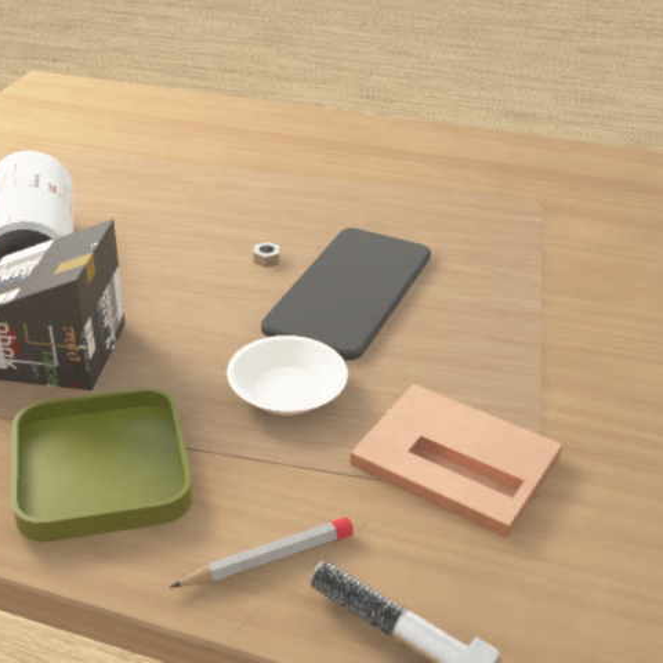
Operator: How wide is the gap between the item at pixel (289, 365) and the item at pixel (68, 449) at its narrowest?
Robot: Around 3.6 centimetres.
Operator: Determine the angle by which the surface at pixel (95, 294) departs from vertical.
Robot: Around 0 degrees.
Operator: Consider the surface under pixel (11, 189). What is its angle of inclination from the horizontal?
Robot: Around 14 degrees.
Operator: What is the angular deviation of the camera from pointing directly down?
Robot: Around 54 degrees.
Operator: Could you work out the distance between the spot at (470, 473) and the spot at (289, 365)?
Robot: Around 14.1 centimetres.
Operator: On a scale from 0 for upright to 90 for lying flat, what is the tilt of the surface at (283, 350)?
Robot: Around 42 degrees.
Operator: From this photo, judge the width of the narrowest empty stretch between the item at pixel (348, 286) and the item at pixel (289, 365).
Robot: Around 1.2 centimetres.
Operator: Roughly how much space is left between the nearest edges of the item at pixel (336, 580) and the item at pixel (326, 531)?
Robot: Around 1.9 centimetres.
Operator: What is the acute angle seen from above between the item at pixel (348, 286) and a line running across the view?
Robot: Around 66 degrees.
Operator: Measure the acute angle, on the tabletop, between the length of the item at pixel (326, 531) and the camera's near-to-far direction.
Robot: Around 61 degrees.
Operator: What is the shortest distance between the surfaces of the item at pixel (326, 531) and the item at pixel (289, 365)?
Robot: Around 8.0 centimetres.
